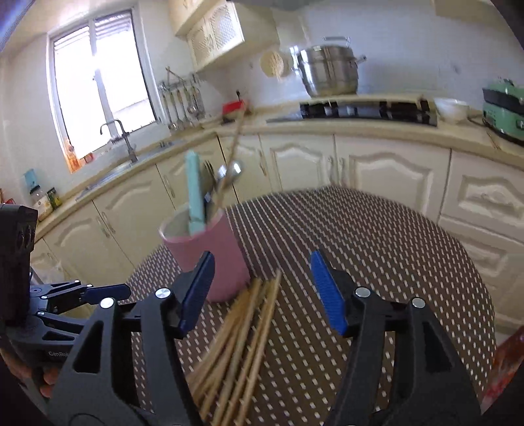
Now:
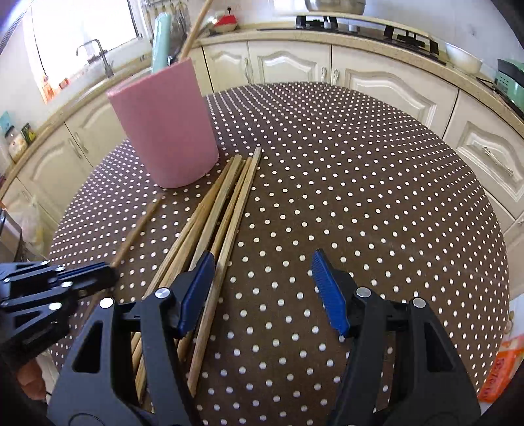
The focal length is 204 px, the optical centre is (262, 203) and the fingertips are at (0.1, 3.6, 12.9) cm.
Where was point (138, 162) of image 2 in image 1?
[176, 265]
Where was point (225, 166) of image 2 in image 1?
[255, 287]
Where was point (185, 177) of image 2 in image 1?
[219, 294]
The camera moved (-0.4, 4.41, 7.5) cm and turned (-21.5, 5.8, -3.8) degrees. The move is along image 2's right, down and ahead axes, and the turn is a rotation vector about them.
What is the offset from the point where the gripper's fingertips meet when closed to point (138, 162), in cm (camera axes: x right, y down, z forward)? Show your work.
In image 1: (176, 265)
Lens distortion: too large to triangulate
Depth ≈ 23.3 cm
Right of the camera ≈ -16.9 cm
Down from the camera ≈ -5.6 cm
From the fingertips = (right, down, depth) - fingertips = (-16.9, -5.6, 23.3) - (0.1, 3.6, 12.9) = (-17.0, -9.2, 10.4) cm
Between the fingers? no
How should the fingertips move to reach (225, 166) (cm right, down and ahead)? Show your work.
In image 1: (255, 287)
Lens distortion: too large to triangulate
Depth ≈ 18.8 cm
Right of the camera = (x - centre x) · depth / focal length = (225 - 262) · 18.8 / 204 = -3.4 cm
Down from the camera = (y - centre y) · depth / focal length = (166 - 203) · 18.8 / 204 = -3.4 cm
From the fingertips = (right, down, depth) - fingertips = (-3.4, -3.4, 18.8) - (0.1, 3.6, 12.9) = (-3.5, -7.0, 5.9) cm
Between the fingers? no
